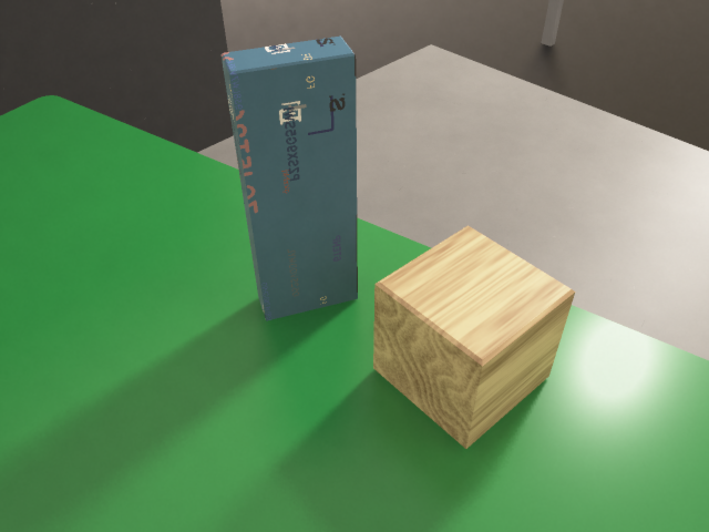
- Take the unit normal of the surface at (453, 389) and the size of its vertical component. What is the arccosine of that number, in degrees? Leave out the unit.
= 90
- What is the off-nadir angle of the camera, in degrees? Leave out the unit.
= 48
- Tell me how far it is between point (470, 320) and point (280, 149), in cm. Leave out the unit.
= 10
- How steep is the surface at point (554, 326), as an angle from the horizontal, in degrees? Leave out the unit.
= 90
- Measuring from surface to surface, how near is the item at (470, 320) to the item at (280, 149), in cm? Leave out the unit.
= 4
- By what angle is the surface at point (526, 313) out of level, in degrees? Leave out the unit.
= 0
